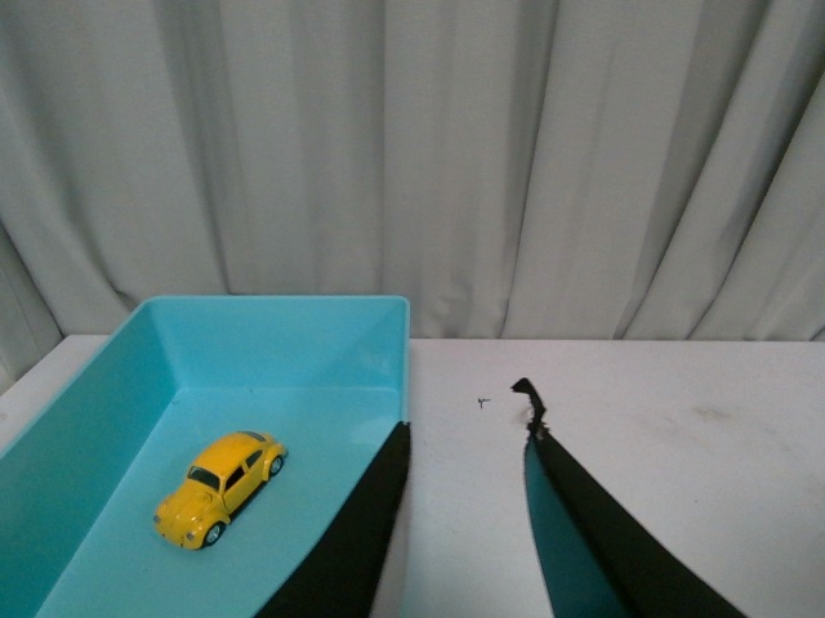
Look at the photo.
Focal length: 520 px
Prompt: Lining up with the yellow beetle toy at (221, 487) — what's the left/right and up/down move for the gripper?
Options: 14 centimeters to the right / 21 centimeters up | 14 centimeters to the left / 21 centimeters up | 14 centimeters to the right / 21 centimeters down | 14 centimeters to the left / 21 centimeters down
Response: 14 centimeters to the left / 21 centimeters down

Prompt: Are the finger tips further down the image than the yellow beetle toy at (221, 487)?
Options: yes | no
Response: no

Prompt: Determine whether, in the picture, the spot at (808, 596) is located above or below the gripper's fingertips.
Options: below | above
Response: below

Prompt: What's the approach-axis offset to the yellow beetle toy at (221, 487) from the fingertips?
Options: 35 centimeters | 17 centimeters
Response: 17 centimeters

